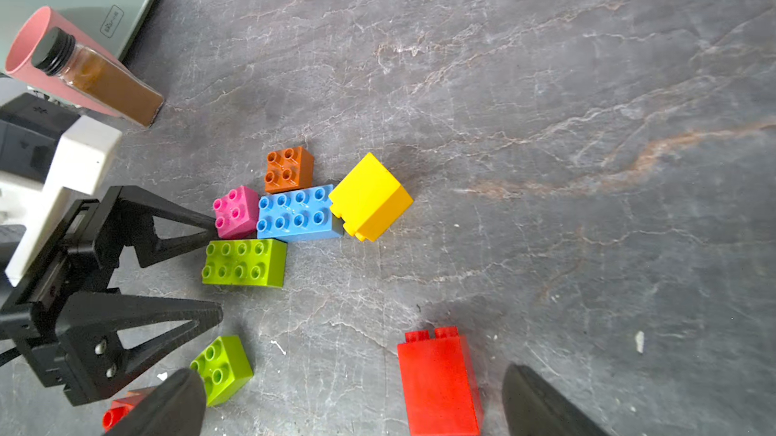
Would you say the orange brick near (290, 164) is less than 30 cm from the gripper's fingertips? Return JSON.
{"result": true}
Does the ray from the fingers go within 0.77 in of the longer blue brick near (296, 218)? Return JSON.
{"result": false}
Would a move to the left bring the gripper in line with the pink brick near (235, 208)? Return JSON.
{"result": true}
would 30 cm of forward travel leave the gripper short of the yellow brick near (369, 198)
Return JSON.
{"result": false}
